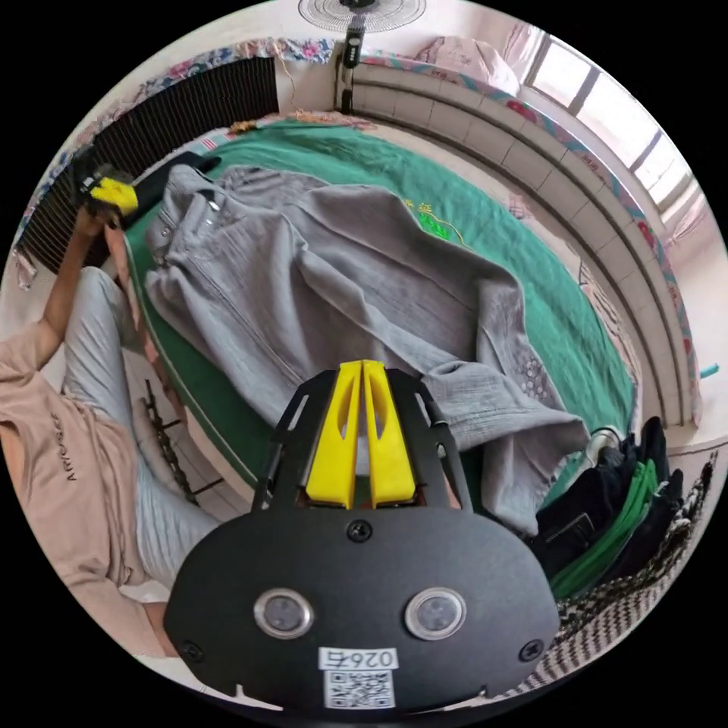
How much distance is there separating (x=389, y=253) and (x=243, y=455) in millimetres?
348

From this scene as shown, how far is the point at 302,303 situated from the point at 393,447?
0.747 ft

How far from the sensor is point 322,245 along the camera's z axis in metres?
0.29

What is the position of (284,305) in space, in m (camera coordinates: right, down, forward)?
(-0.094, -0.078, 0.241)

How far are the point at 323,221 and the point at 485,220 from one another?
13.85 inches

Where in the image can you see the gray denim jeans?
(364,303)

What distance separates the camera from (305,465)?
0.07 m

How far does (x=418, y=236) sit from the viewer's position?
11.24 inches

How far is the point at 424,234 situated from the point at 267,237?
229mm

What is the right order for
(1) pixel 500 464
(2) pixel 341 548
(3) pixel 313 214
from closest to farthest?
(2) pixel 341 548, (1) pixel 500 464, (3) pixel 313 214

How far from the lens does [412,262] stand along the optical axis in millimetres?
301

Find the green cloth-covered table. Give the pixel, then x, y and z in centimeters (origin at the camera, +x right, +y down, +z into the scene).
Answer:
(485, 220), at (27.0, -33.1, 35.7)

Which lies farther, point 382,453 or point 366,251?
point 366,251

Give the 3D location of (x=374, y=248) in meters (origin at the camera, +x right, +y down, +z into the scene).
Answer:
(0.017, -0.189, 0.299)

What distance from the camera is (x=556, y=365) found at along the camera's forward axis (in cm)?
30.4

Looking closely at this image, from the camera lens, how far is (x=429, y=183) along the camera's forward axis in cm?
36.6

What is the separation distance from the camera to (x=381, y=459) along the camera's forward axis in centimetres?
6.9

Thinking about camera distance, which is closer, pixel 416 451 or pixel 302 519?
pixel 302 519

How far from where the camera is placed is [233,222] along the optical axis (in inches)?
10.13
